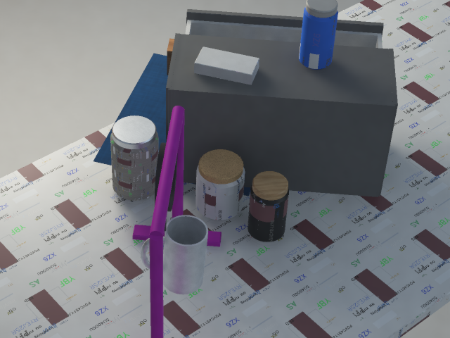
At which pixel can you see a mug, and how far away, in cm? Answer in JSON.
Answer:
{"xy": [182, 257], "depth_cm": 166.2}

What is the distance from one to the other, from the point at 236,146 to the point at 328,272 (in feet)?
0.96

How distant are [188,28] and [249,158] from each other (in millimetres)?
296

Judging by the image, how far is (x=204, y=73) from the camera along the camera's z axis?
192.3cm

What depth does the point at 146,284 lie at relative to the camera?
72.97 inches

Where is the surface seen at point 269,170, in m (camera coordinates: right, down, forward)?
(0.085, 0.002, 2.008)

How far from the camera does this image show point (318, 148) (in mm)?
1963

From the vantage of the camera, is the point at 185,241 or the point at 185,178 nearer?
the point at 185,241

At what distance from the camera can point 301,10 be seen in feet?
13.01

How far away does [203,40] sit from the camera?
200.6 centimetres

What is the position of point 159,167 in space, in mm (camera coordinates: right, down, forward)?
(-104, -2, 1691)

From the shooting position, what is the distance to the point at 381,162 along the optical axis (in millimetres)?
1975

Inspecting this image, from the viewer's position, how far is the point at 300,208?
2.00 meters

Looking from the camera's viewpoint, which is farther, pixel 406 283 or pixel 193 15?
pixel 193 15

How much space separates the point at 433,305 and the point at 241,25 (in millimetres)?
664

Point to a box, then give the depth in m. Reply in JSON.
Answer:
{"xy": [226, 65], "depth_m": 1.911}

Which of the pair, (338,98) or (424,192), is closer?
(338,98)

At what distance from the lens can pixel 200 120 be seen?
1.94 meters

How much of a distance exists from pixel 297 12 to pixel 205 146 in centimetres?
207.5
